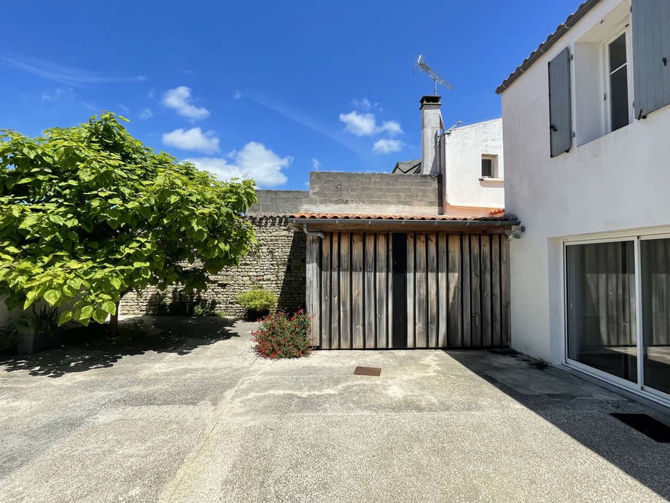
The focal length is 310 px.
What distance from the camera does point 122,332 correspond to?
267 inches

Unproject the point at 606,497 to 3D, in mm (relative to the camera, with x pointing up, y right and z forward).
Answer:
(-1799, 1988, 2213)

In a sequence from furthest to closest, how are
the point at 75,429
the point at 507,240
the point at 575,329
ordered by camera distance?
the point at 507,240 → the point at 575,329 → the point at 75,429

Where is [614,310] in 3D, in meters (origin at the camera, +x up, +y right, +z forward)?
(-0.86, 4.02, 4.39)

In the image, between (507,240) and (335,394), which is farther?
(507,240)

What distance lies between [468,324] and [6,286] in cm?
873

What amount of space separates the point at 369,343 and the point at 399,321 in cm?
79

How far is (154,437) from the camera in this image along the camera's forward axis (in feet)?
10.2

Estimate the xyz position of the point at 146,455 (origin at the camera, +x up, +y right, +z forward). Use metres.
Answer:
(-1.87, -1.72, 2.78)

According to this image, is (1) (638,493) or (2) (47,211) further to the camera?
(2) (47,211)

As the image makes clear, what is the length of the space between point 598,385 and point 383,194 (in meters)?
6.93

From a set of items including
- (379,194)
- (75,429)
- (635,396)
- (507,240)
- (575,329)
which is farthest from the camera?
(379,194)

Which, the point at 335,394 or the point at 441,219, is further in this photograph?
the point at 441,219

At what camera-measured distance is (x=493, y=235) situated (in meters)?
6.59

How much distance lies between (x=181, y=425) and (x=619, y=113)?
7033 millimetres

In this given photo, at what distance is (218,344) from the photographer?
270 inches

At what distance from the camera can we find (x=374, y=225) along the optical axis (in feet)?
20.2

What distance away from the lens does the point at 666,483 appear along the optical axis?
2342mm

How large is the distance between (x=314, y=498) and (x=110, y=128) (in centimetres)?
722

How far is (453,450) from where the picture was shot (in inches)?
111

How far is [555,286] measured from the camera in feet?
17.1

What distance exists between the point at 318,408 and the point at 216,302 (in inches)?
306

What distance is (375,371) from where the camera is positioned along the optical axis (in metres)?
5.01
